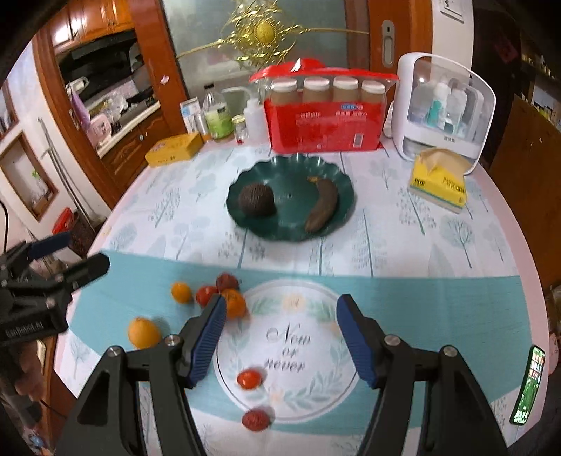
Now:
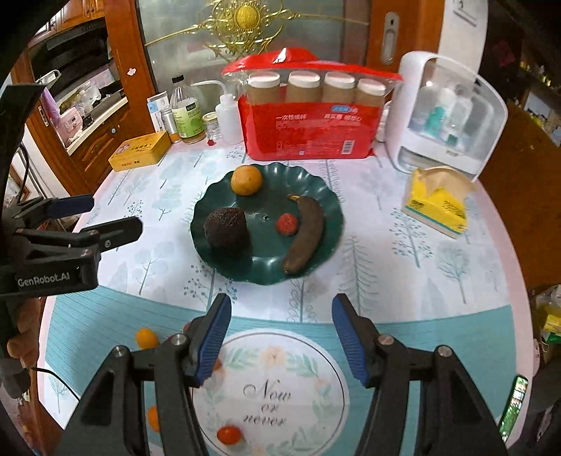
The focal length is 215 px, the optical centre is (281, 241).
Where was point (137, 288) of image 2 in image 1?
[174, 253]
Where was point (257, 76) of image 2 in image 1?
[279, 82]
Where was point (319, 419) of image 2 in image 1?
[337, 364]
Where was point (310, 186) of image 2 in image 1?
[326, 171]
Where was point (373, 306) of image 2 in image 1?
[384, 264]
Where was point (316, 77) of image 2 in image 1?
[326, 81]
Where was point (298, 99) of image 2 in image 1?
[313, 100]
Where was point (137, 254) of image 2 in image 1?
[175, 227]
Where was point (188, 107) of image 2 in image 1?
[219, 110]
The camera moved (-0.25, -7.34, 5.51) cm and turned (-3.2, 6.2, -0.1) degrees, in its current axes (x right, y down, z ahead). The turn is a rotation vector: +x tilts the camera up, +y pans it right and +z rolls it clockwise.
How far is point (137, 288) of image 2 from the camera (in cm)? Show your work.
In image 1: (174, 253)
Lens distortion: too large to triangulate
Depth by eye ≈ 28.7 cm
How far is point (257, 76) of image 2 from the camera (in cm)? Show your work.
In image 1: (279, 82)
Lens distortion: too large to triangulate
Depth by eye ≈ 27.9 cm
